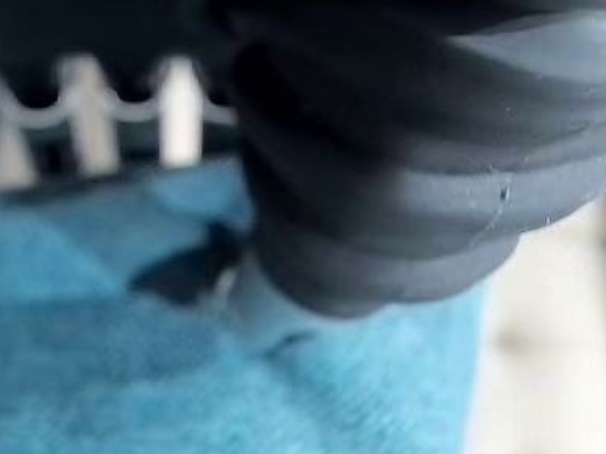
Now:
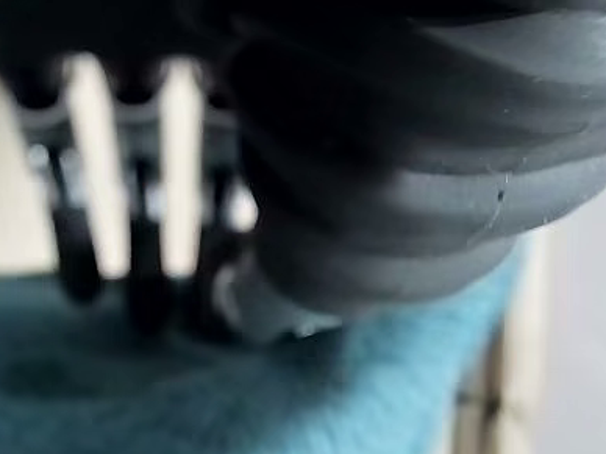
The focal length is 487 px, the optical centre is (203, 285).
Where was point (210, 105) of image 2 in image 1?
on the gripper
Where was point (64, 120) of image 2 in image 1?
on the gripper
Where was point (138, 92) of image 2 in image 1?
on the gripper
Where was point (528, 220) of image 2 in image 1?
on the gripper
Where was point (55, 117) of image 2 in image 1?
on the gripper
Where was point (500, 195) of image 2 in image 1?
on the gripper
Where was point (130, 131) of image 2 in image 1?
on the gripper
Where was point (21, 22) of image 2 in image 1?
on the gripper
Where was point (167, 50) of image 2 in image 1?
on the gripper
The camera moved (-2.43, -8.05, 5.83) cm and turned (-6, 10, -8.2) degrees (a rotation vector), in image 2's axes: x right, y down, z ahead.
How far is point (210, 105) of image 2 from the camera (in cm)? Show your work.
Match in image 1: it moves with the camera, so can't triangulate
Depth by eye ≈ 10.9 cm
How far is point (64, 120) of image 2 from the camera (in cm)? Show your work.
Match in image 1: it moves with the camera, so can't triangulate
Depth by eye ≈ 11.2 cm
